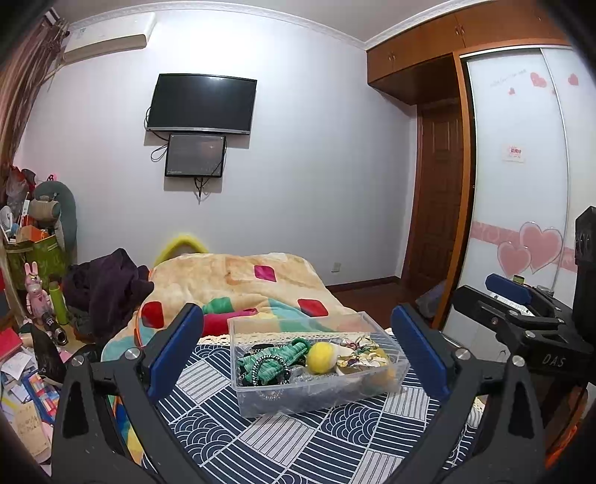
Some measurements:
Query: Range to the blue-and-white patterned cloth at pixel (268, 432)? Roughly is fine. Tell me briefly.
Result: The blue-and-white patterned cloth at pixel (268, 432) lies at roughly 21 centimetres from the camera.
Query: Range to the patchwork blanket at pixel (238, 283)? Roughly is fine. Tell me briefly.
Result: The patchwork blanket at pixel (238, 283) lies at roughly 77 centimetres from the camera.
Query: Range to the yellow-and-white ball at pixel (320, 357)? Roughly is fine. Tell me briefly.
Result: The yellow-and-white ball at pixel (320, 357) lies at roughly 28 centimetres from the camera.
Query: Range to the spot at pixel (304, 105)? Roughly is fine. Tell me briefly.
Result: The spot at pixel (304, 105) lies at roughly 159 centimetres from the camera.
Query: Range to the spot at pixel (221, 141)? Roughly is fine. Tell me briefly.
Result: The spot at pixel (221, 141) lies at roughly 135 centimetres from the camera.
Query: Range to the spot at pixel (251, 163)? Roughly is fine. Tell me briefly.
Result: The spot at pixel (251, 163) lies at roughly 154 centimetres from the camera.
